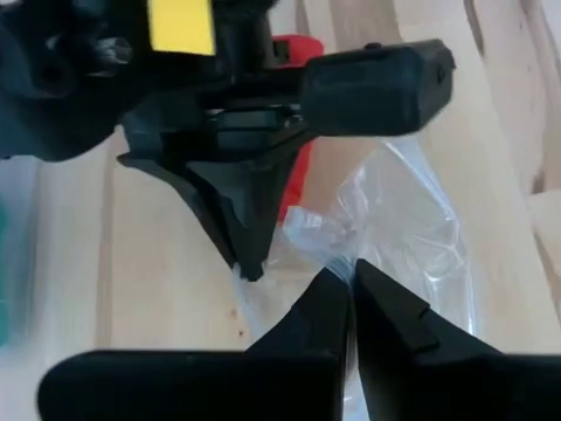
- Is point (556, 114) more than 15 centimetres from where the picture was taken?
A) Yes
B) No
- A)
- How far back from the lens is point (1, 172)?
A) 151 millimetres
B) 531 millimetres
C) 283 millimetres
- C)
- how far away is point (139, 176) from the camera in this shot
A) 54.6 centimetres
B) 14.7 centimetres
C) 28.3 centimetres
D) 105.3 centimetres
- C)
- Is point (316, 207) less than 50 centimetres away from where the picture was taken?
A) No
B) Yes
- B)
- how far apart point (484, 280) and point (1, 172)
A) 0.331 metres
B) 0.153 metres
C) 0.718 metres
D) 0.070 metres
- A)
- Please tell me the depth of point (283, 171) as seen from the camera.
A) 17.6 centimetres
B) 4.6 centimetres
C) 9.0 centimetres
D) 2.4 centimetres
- A)
